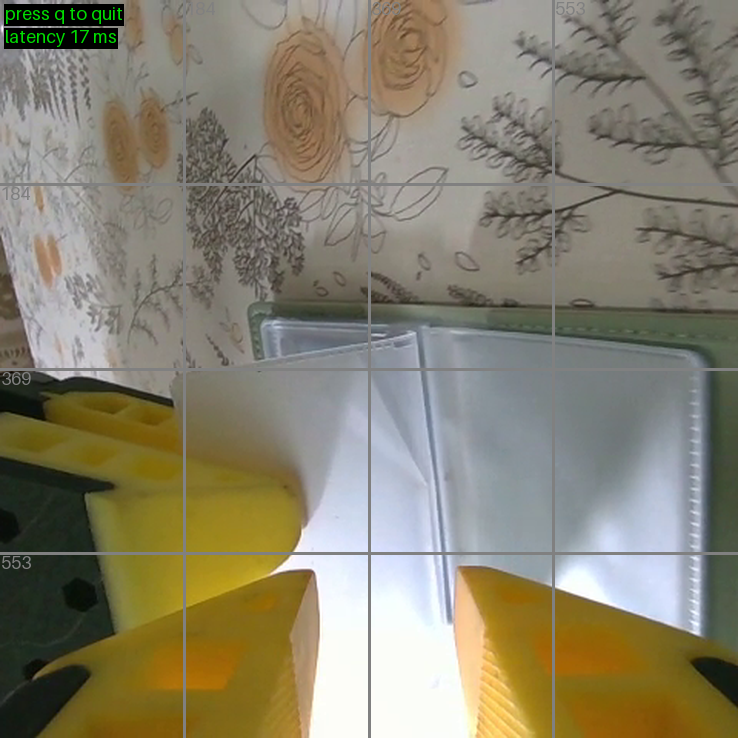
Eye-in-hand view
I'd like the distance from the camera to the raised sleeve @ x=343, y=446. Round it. 12 cm
